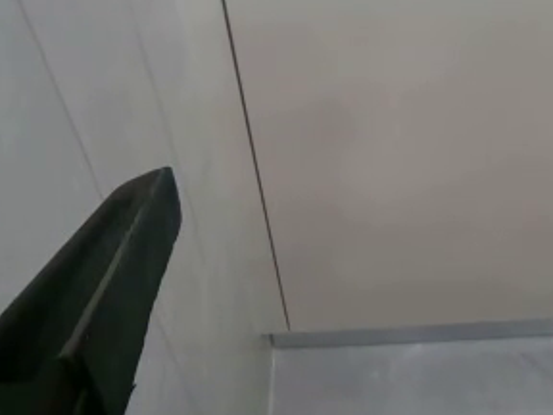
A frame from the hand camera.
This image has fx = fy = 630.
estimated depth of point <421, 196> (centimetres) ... 59.9
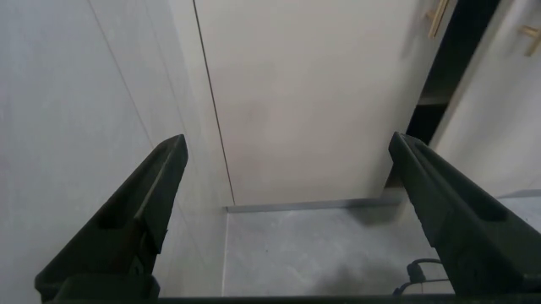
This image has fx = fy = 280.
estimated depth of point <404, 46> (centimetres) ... 46.7
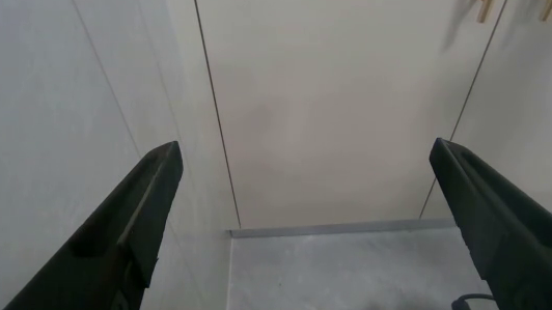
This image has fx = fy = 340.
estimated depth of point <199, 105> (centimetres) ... 52.8
